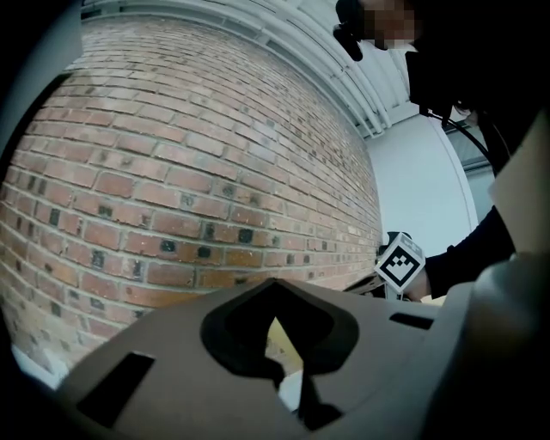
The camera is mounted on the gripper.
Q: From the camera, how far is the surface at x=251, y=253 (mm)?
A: 359
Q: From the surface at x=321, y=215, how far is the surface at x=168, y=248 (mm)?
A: 575
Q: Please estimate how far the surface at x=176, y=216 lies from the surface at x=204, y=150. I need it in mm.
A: 196
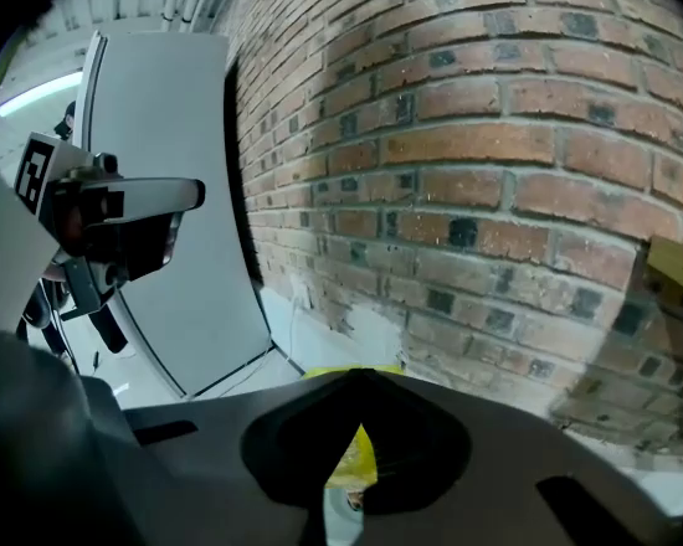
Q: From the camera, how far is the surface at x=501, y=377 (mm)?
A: 224
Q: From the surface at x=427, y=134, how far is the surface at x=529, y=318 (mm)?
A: 287
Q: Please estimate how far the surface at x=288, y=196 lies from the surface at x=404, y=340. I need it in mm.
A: 459
